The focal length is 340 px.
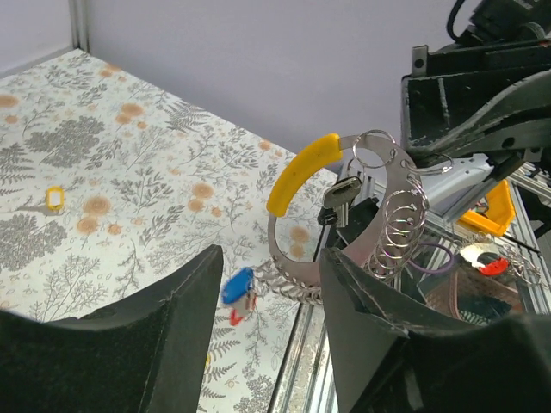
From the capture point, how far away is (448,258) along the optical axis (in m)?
0.766

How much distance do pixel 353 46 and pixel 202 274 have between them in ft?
2.274

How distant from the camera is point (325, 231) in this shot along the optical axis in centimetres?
67.1

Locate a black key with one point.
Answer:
[328,216]

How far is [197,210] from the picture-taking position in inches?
23.73

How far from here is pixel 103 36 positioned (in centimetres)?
81.8

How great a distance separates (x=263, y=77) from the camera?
0.770 metres

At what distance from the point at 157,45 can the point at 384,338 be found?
898mm

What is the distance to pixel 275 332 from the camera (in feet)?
1.649

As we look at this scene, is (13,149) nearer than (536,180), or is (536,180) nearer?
(13,149)

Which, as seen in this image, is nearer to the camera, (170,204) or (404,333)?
(404,333)

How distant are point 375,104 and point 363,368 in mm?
741

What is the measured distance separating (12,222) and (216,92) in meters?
0.522

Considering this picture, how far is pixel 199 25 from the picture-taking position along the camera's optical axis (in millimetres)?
734

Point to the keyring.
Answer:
(297, 274)

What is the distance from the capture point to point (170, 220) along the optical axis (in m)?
0.568

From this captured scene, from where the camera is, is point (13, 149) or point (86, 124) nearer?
point (13, 149)

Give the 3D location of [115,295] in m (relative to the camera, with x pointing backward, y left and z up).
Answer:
(-0.459, 0.224, -0.117)

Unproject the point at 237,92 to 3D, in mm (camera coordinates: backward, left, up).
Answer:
(-812, 99, 289)
